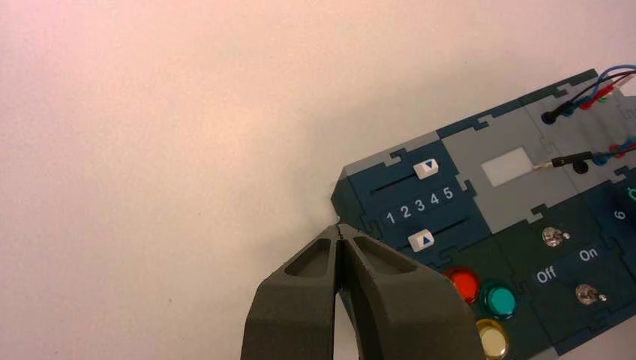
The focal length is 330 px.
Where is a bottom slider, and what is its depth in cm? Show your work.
Location: (421, 239)
Edge pixels: (410, 245), (432, 235)
Size in the image = sqrt((432 - 410)^2 + (245 - 235)^2) = 24 px
Real size: about 2.0 cm
Depth = focal length * real size / size in the image = 330 * 2.0 / 24 = 27.5 cm
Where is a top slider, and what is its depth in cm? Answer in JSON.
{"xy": [426, 169], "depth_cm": 28.8}
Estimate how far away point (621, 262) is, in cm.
28.9
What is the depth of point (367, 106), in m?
0.413
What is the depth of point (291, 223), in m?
0.368
